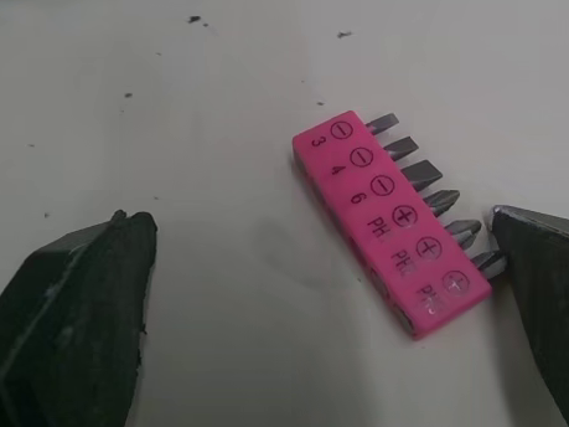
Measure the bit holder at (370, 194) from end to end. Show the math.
Actual size ≈ 4.6 cm
Opposite edges: (321, 125), (456, 315)
Size in pixels = sqrt((456 - 321)^2 + (315 - 125)^2) = 233 px
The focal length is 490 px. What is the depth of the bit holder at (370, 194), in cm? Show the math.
Depth = focal length * actual size / size in pixels = 490 * 4.6 / 233 = 9.7 cm
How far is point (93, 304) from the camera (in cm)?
7.0
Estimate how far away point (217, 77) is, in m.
0.124
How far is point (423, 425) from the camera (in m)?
0.085
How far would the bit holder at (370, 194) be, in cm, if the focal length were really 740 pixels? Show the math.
Depth = focal length * actual size / size in pixels = 740 * 4.6 / 233 = 14.6 cm
